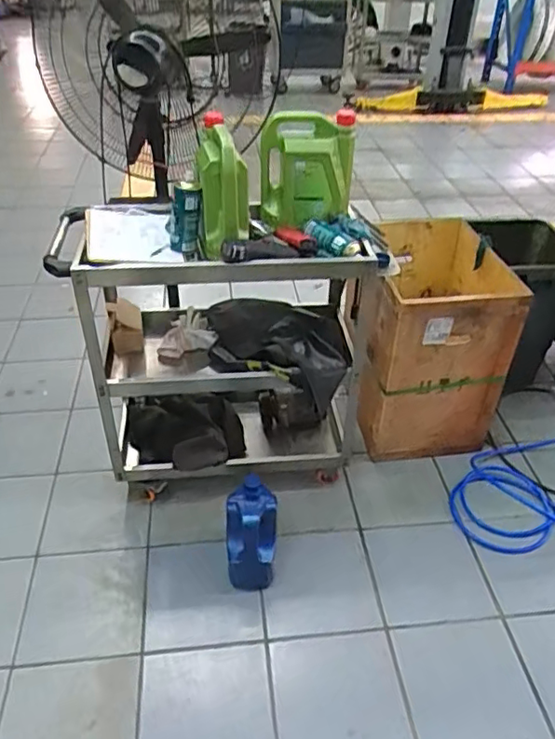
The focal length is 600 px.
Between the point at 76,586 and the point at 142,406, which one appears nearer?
the point at 76,586

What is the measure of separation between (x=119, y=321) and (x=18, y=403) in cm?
76.6

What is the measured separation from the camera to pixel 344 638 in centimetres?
155.8

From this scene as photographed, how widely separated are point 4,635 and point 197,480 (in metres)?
0.636

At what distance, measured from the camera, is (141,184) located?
186.1 cm

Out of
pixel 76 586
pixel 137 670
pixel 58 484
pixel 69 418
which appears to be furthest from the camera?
pixel 69 418

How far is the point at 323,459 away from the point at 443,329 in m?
0.537

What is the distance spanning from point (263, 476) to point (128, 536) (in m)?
0.436

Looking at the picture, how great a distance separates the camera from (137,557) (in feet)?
5.541

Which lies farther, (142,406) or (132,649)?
(142,406)

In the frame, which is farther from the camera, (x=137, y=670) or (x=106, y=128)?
(x=106, y=128)

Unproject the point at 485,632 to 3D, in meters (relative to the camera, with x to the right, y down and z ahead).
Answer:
(0.561, 0.709, 1.604)

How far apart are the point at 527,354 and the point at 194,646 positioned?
1669 mm

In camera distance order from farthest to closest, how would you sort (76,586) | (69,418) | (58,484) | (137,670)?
(69,418), (58,484), (76,586), (137,670)

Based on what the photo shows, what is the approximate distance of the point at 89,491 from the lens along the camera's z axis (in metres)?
1.871

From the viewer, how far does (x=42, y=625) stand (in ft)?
5.091

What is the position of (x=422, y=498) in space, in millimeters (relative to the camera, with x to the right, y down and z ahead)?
(463, 412, 1903)

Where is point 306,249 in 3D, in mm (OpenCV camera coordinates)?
(71, -291, 1445)

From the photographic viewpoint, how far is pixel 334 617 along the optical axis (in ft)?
5.204

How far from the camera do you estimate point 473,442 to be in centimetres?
204.0

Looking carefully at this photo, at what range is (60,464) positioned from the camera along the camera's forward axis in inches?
75.92

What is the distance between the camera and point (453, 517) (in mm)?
1869

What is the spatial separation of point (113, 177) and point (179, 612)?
4.432 feet
